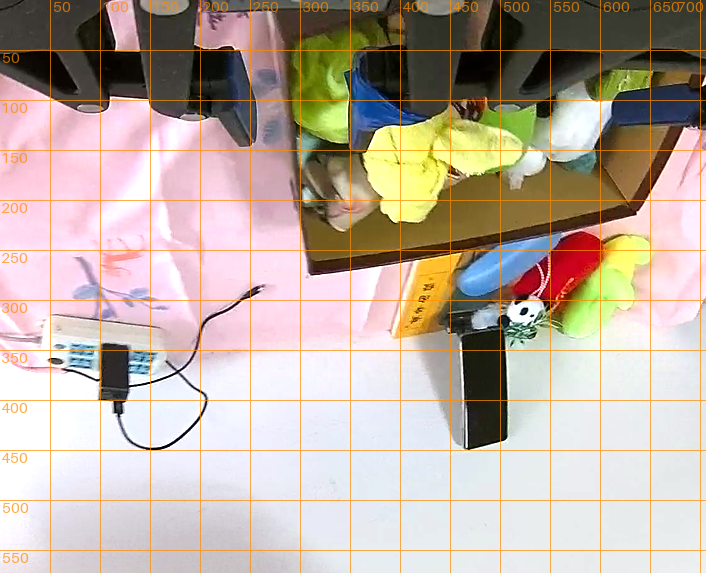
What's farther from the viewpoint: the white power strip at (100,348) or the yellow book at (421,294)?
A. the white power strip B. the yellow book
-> B
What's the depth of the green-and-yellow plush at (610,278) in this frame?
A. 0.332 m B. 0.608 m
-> B
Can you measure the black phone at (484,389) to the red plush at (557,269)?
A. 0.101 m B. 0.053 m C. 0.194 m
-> C
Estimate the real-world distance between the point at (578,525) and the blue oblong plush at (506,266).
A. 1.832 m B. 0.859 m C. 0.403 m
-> C
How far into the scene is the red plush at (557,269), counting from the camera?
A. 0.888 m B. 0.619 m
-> B
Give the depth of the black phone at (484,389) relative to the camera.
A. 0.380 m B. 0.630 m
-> B
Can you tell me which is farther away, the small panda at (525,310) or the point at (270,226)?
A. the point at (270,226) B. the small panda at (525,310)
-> B
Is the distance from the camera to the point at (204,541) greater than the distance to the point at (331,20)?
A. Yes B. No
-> A
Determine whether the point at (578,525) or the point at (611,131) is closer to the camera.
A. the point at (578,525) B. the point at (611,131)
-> B
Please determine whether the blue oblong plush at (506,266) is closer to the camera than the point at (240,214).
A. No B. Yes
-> A
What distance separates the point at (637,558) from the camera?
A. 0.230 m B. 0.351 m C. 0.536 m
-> C
